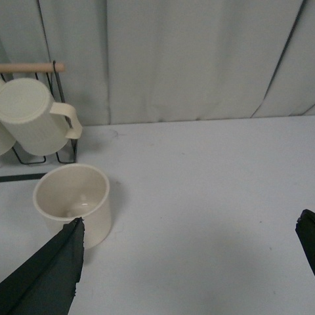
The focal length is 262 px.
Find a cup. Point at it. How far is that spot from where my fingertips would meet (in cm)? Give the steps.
Where the fingertips would meet: pixel (179, 219), depth ≈ 10.0 cm
Cup: pixel (74, 200), depth ≈ 41.4 cm
Ahead = object depth - fingertip depth = 41.4 - 10.0 = 31.4 cm
Right of the fingertips ≈ -14.2 cm
Down from the fingertips ≈ 4.1 cm
Straight-line distance = sqrt(ahead^2 + right^2 + down^2) = sqrt(31.4^2 + (-14.2)^2 + 4.1^2) = 34.7 cm
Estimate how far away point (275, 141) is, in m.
0.583
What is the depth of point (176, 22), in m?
0.429
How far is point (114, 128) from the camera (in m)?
0.578
